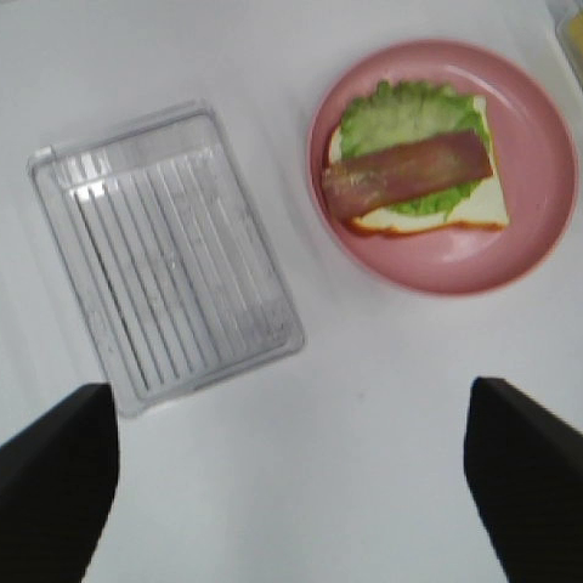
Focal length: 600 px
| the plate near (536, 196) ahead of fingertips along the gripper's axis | 36.0 centimeters |
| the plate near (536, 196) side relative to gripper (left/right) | Right |
